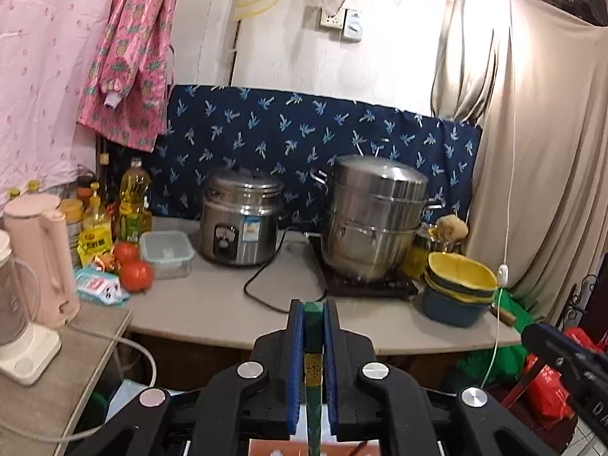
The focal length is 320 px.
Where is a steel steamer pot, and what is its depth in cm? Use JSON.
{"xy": [378, 220], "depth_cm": 80.8}
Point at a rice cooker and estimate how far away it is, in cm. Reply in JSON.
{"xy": [243, 223], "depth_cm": 85.9}
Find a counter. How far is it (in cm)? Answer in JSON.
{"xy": [219, 303], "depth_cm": 74.1}
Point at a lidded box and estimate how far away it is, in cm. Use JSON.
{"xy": [167, 254], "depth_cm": 78.4}
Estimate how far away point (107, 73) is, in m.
0.71
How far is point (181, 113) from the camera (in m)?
1.00
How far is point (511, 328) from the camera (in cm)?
81.8
